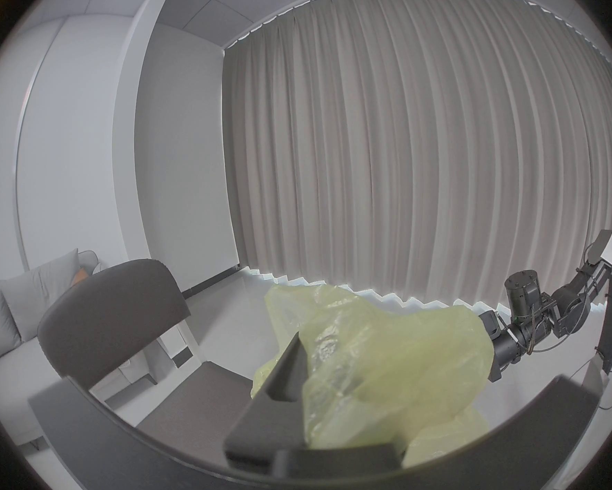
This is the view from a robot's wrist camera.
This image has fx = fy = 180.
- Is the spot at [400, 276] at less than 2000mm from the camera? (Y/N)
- Y
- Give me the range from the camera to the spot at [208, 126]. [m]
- Approximately 1.553m
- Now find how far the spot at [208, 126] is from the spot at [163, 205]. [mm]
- Approximately 984mm
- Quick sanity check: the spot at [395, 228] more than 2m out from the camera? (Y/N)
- N
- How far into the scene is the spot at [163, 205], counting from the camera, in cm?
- Approximately 130.5cm
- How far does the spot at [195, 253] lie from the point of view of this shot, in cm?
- Approximately 162.2cm
